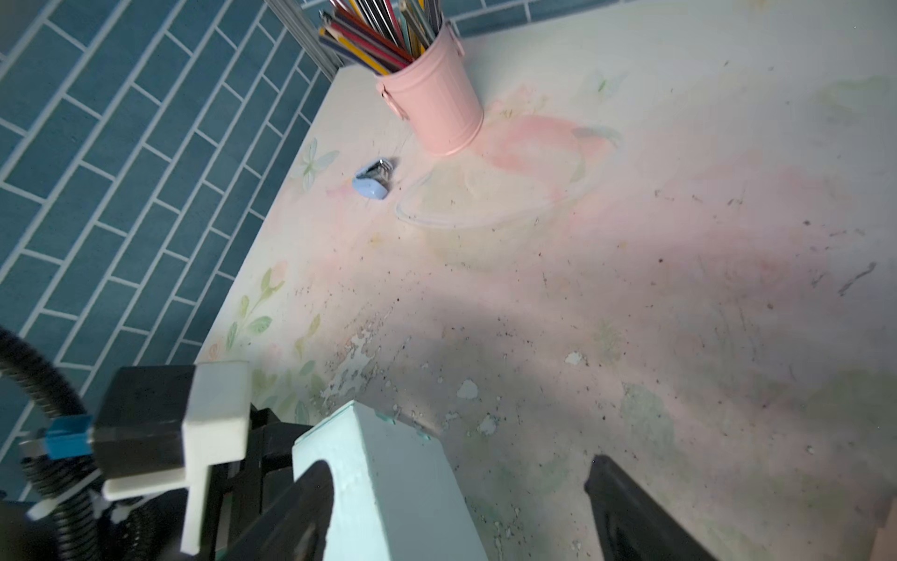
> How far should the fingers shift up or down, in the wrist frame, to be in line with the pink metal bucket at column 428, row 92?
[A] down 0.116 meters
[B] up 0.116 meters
B
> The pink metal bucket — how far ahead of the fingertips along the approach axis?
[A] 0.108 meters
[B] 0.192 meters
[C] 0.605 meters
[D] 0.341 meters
D
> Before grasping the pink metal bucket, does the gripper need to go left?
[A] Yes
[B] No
A
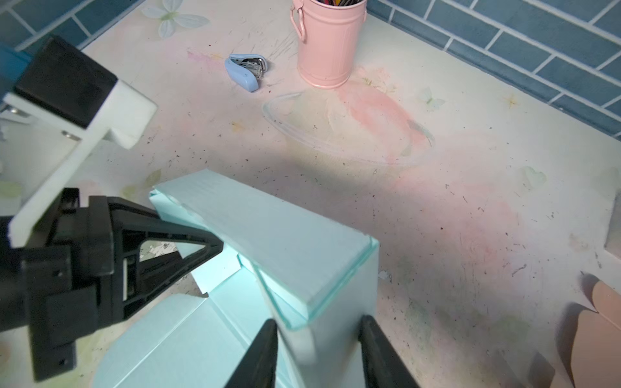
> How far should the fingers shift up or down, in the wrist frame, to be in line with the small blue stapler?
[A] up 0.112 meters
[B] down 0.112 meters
A
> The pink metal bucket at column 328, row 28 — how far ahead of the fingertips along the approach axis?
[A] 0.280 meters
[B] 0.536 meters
A
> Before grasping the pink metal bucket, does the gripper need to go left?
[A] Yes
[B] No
B
